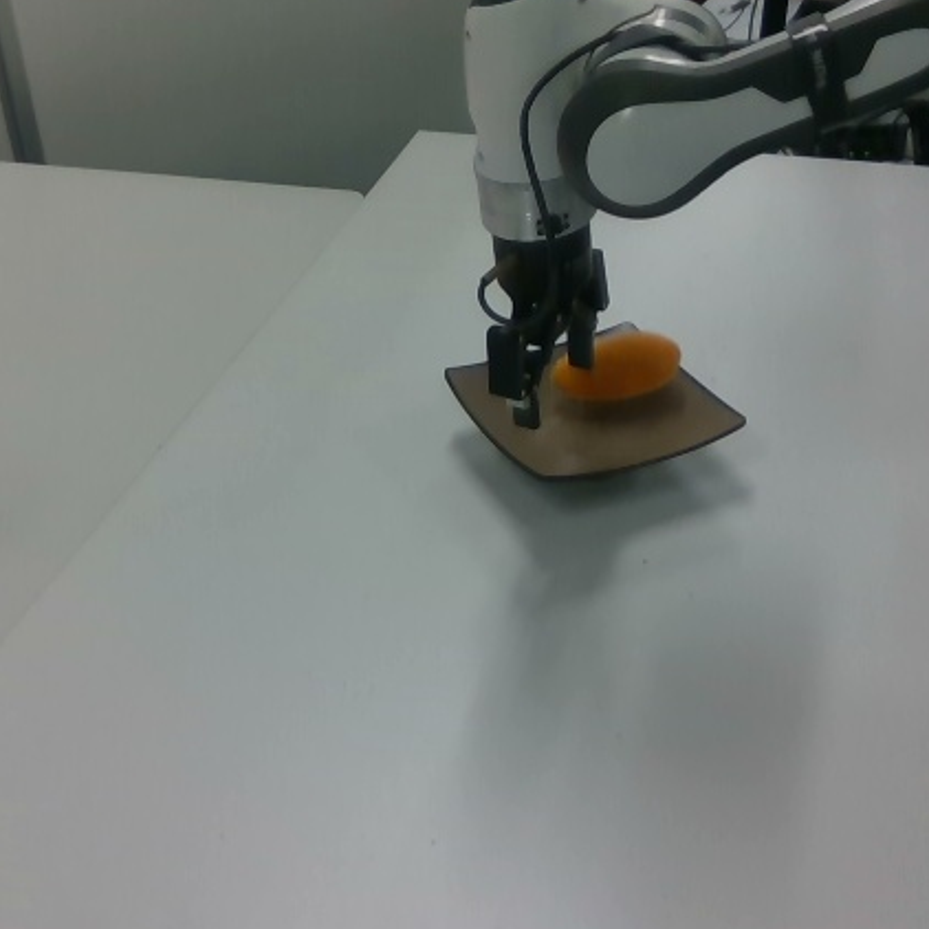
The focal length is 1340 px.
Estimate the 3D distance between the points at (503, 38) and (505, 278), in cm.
19.6
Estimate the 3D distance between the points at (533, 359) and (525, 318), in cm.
3.7
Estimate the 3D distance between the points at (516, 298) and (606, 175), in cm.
19.9
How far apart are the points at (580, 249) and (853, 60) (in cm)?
26.3
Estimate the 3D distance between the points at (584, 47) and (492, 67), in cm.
6.4
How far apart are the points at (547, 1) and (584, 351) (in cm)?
33.3
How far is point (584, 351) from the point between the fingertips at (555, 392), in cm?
4.6
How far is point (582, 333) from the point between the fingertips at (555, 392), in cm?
5.5
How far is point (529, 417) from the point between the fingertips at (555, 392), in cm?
5.5
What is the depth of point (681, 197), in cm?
86.2
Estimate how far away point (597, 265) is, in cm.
110.0
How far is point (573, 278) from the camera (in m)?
1.023
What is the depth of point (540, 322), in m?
1.049
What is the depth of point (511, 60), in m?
0.907
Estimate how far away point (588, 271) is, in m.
1.034
